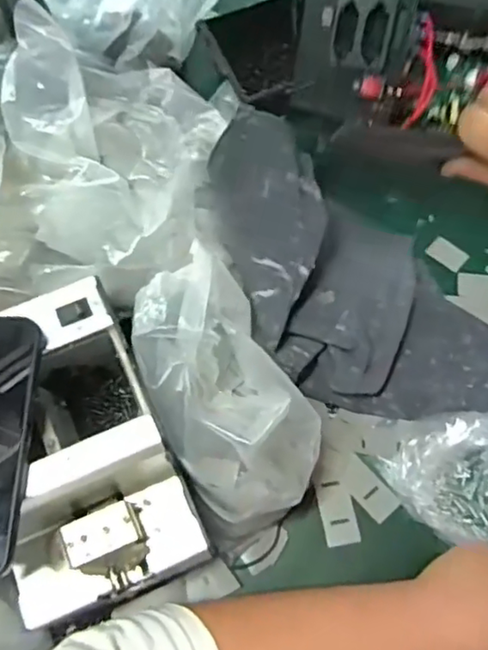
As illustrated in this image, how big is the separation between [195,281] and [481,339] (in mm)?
271

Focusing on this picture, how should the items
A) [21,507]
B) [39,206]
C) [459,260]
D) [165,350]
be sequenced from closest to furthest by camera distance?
[21,507]
[165,350]
[39,206]
[459,260]

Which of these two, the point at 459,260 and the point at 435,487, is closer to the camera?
the point at 435,487

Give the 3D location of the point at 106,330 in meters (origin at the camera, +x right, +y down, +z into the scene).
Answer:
(-0.085, 0.004, 0.373)

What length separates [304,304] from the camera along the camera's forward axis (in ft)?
1.610

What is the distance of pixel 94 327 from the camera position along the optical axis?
14.67 inches

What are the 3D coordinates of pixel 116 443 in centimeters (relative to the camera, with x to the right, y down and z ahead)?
(-7.3, 6.8, 34.3)

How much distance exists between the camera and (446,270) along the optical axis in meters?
0.572

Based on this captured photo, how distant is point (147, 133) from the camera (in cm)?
49.1

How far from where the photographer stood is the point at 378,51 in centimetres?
42.3

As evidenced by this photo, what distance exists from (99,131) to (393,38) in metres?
0.229

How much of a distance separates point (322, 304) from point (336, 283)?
2.7cm

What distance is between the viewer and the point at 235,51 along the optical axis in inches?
26.55

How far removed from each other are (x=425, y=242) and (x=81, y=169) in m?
0.315

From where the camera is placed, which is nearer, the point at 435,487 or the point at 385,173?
the point at 435,487

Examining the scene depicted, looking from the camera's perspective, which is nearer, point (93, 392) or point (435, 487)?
point (93, 392)

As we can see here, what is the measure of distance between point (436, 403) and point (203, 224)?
0.768 feet

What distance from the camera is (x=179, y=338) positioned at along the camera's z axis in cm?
38.1

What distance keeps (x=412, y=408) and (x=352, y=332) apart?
0.083m

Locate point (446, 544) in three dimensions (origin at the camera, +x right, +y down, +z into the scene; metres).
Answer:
(0.150, 0.163, 0.446)

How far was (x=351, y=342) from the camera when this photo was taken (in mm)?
475

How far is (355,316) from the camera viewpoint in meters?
0.488

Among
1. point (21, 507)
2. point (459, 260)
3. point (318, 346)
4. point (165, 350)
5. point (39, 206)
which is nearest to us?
point (21, 507)
